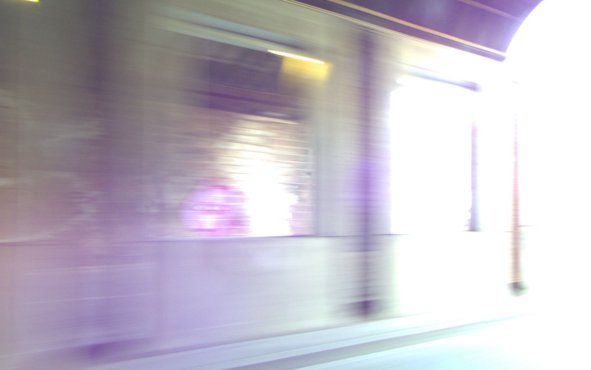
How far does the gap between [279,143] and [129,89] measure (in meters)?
7.50

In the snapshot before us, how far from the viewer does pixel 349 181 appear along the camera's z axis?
5.31 metres

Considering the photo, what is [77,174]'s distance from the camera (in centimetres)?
397

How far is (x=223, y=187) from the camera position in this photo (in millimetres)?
10968

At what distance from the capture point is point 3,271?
142 inches

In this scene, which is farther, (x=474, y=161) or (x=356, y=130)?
(x=474, y=161)

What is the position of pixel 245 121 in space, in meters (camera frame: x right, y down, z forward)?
(-1.36, -1.68, 11.31)

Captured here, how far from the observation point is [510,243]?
674 centimetres

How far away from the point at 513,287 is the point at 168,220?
5.99 m

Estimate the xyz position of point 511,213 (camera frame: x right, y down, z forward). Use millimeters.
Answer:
(3788, 472, 6766)

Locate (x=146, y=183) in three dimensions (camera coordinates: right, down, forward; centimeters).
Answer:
(-146, -1, 411)

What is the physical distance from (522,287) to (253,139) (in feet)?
24.8

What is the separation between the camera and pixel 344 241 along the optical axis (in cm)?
533

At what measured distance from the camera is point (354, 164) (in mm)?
5352

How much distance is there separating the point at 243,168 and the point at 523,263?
727cm

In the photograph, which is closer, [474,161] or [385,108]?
[385,108]

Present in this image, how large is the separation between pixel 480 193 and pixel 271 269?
383cm

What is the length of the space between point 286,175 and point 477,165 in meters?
6.25

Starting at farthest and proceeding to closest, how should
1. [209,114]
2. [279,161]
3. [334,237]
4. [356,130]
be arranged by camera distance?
[279,161] → [209,114] → [356,130] → [334,237]

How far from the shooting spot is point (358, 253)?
17.4 ft

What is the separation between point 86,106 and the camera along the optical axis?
4.00 m

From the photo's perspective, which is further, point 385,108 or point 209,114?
point 209,114

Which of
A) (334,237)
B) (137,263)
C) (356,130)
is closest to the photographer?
(137,263)
